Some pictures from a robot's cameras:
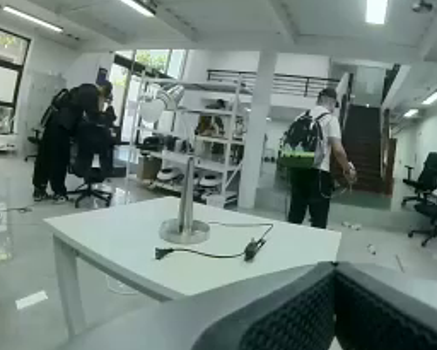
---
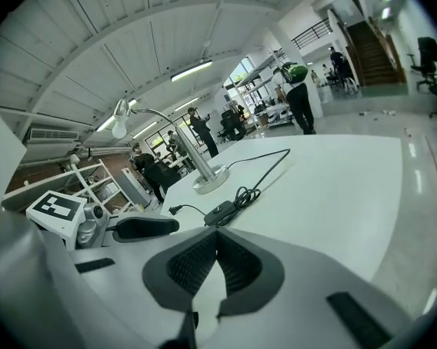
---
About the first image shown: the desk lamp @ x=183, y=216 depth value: 0.80 m
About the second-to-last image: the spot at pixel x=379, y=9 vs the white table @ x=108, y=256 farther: The spot at pixel x=379, y=9
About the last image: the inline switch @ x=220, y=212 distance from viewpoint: 0.20 m
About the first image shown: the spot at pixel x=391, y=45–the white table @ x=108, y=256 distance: 4.06 m
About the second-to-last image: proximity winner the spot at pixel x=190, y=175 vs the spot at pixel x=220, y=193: The spot at pixel x=190, y=175
